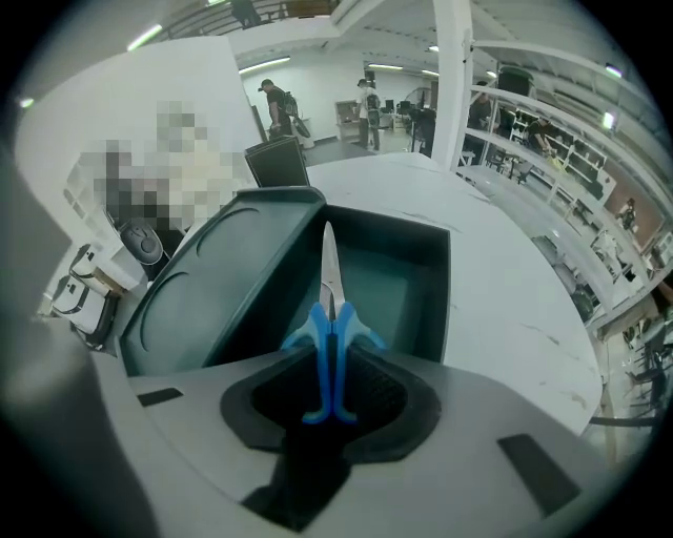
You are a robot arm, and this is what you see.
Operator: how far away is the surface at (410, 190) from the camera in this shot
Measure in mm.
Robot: 277 millimetres.
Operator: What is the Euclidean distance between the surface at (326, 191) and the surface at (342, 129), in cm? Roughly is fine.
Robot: 477 centimetres.
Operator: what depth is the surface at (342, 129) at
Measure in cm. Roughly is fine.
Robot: 353 centimetres.
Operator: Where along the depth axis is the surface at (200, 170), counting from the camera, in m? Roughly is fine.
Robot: 1.14 metres.
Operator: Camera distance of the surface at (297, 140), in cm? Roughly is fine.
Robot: 21 centimetres.
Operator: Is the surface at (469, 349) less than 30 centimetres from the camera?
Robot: Yes.
